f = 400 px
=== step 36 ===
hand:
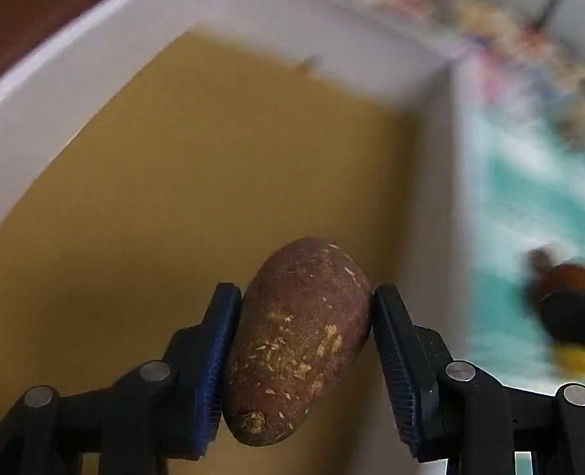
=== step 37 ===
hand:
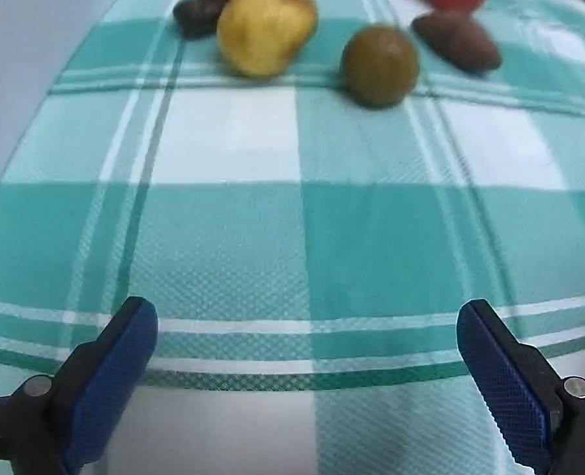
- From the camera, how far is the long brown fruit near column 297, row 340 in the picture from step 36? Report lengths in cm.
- about 9.4 cm
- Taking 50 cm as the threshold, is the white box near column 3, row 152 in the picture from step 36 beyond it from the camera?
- no
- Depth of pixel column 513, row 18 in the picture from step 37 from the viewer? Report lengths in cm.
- about 34.6 cm
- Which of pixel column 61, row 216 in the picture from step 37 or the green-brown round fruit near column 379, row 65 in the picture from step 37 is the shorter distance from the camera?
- pixel column 61, row 216 in the picture from step 37
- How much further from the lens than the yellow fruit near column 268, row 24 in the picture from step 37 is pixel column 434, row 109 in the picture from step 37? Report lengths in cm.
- about 3.6 cm
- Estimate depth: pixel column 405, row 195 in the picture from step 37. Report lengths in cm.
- about 19.8 cm
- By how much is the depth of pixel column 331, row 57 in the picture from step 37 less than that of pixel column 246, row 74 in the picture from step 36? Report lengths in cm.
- 12.9 cm
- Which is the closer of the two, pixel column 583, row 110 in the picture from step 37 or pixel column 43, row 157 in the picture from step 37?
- pixel column 43, row 157 in the picture from step 37
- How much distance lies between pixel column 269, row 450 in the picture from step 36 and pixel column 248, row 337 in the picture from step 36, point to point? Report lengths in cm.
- about 17.4 cm
